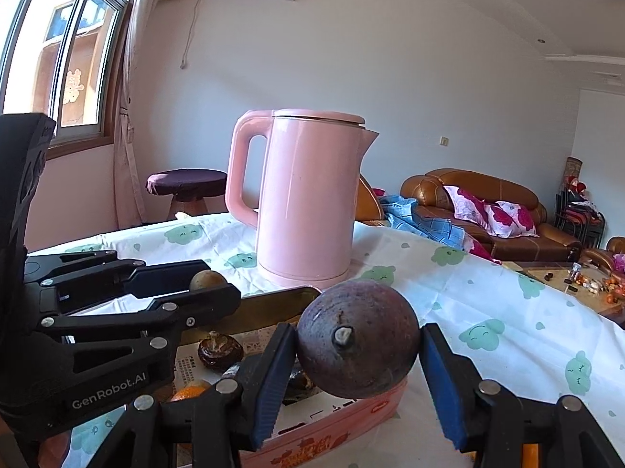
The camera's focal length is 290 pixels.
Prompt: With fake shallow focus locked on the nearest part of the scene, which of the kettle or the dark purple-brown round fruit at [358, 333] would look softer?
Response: the kettle

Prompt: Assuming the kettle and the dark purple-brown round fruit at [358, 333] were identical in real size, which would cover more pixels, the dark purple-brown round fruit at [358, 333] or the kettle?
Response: the dark purple-brown round fruit

